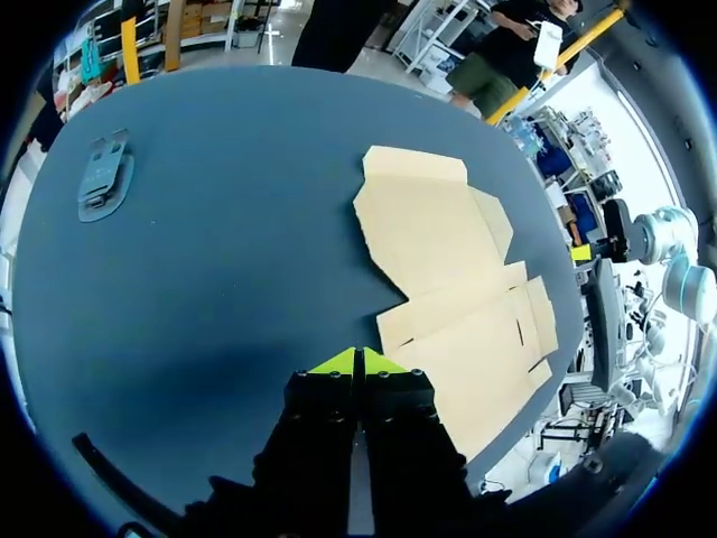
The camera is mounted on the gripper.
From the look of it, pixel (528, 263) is 0.35 metres from the camera.
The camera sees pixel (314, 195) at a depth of 0.22 metres.
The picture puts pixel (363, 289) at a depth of 0.21 metres.
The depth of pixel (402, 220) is 0.25 metres.
